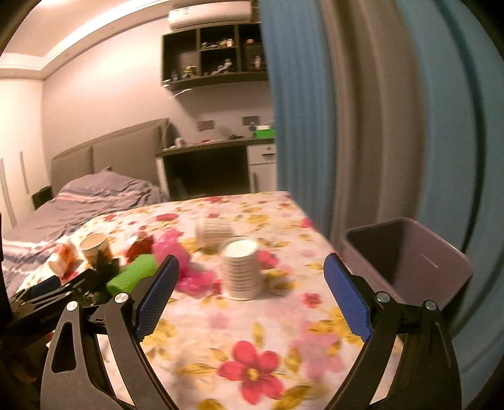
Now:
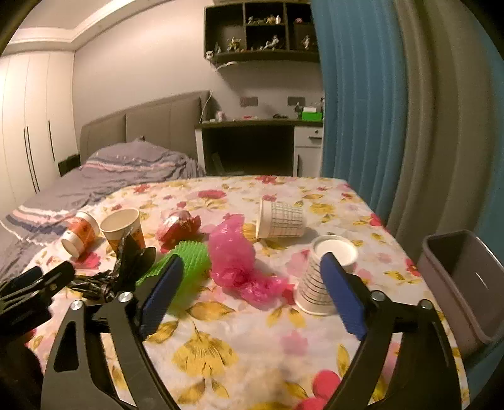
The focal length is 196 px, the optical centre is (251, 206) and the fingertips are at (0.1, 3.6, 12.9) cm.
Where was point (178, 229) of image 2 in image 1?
[137, 246]
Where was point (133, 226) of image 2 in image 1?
[103, 244]
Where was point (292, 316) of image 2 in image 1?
[218, 301]
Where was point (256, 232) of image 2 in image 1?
[197, 243]
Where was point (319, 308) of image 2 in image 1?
[238, 294]
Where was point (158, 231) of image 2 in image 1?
[123, 249]
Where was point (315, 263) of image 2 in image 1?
[227, 260]
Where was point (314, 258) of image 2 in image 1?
[226, 256]
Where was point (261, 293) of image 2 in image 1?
[193, 285]
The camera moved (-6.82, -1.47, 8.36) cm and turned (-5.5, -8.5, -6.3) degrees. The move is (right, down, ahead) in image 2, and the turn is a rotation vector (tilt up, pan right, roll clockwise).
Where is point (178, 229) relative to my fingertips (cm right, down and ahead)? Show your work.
In image 1: (137, 246)
Lens distortion: too large to triangulate
Depth by eye ≈ 30.7 cm
Right of the camera ≈ -12.2 cm
Down from the camera ≈ 3.8 cm
From the fingertips = (right, down, depth) − fingertips = (-12.2, 3.8, 30.7) − (0.1, 3.6, 12.9) = (-12.3, 0.2, 17.8) cm
Between the fingers? no
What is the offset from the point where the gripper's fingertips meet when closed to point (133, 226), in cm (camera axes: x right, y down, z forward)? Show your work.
In image 1: (103, 244)
Lens distortion: too large to triangulate
Depth by eye ≈ 23.8 cm
Right of the camera ≈ -16.7 cm
Down from the camera ≈ 2.9 cm
From the fingertips = (right, down, depth) − fingertips = (-16.7, 2.9, 23.8) − (0.1, 3.6, 12.9) = (-16.8, -0.7, 10.9) cm
Between the fingers? no
